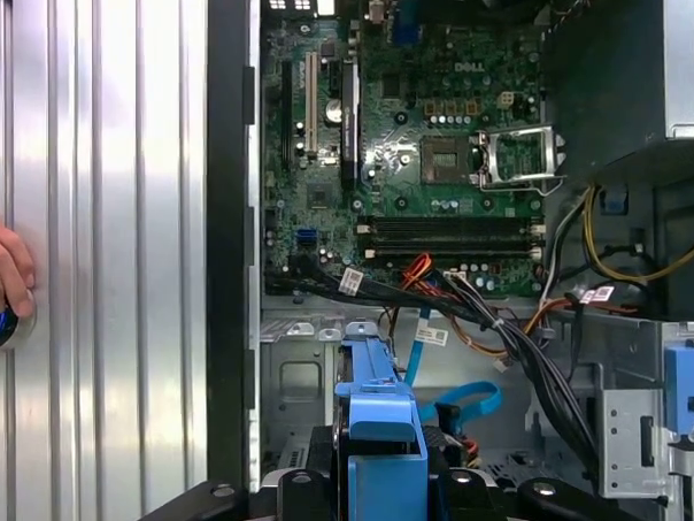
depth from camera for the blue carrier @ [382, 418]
around 11.8 centimeters
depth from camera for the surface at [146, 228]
around 41.2 centimeters
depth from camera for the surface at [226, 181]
around 23.9 centimeters
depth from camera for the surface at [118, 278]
around 40.9 centimeters
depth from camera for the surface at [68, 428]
around 40.2 centimeters
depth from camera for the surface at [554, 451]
around 38.3 centimeters
